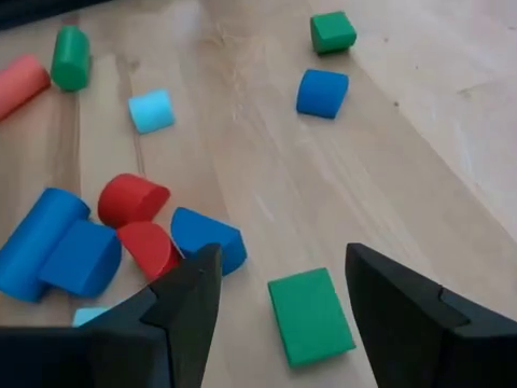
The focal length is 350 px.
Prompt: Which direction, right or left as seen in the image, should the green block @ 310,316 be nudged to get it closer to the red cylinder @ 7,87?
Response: Left.

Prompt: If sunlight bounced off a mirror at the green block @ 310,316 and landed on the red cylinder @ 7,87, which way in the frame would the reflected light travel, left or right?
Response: Left.

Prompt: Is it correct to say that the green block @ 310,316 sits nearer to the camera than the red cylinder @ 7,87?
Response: Yes.

